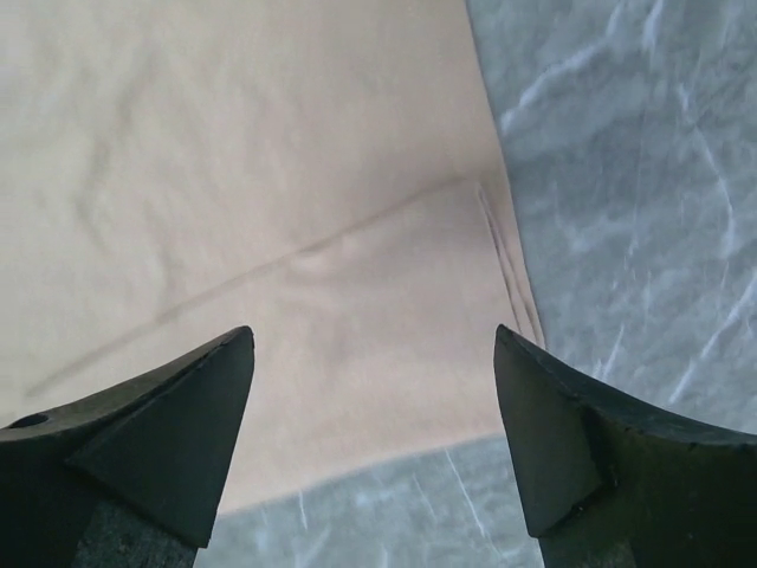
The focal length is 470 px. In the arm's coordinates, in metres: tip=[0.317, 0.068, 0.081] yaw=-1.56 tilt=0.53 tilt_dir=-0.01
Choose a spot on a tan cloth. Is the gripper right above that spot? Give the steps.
Tan cloth: pixel (195, 144)
Where the gripper would land: (376, 269)
Offset right in the picture ≈ -0.075 m
Offset up in the picture ≈ 0.057 m
Picture right, in the arm's axes = (cos(yaw), sin(yaw)) = (cos(-1.56), sin(-1.56)) = (0.011, -1.000)
Picture up, in the arm's axes = (-sin(yaw), cos(yaw)) = (1.000, 0.011)
Move = offset right · picture right + offset up · picture up = -0.075 · (0.011, -1.000) + 0.057 · (1.000, 0.011) = (0.056, 0.076) m
Target = tip + move = (0.317, 0.068) + (0.056, 0.076) = (0.373, 0.144) m
Length of the move = √(0.056² + 0.076²) = 0.094 m
Lined up (within 0.02 m)? 0.094 ≥ 0.02, so no
